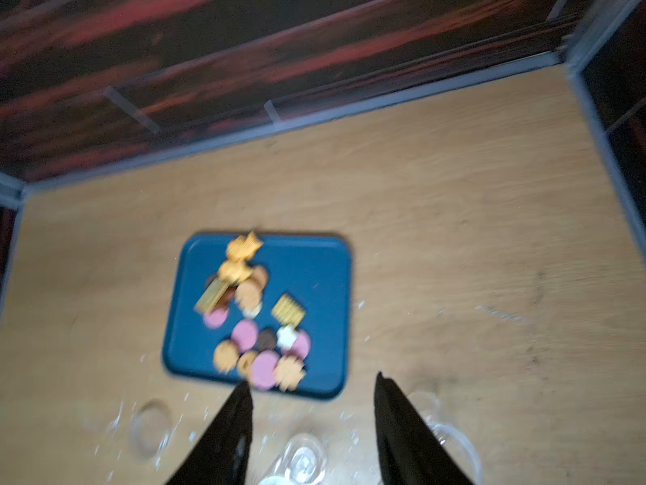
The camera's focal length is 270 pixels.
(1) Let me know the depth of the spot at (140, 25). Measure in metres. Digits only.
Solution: 0.335
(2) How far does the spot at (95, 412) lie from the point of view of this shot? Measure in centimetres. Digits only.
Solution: 44.7
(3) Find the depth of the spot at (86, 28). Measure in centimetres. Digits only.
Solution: 33.0
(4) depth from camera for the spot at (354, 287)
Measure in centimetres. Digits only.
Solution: 41.6
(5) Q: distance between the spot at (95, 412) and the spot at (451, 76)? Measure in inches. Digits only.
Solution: 32.0
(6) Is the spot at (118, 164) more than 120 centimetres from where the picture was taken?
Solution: no
